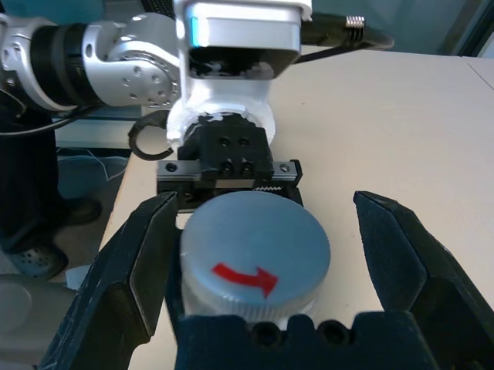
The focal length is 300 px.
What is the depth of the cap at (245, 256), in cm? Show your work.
Actual size ~ 4.9 cm
Endpoints: (180, 247), (328, 268)
Apparent size = sqrt((328 - 180)**2 + (268 - 247)**2) = 149 px
Depth = focal length * actual size / apparent size = 300 * 4.9 / 149 = 9.9 cm
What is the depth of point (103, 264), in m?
0.08
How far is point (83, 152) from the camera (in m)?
1.54
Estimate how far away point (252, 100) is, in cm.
17.9
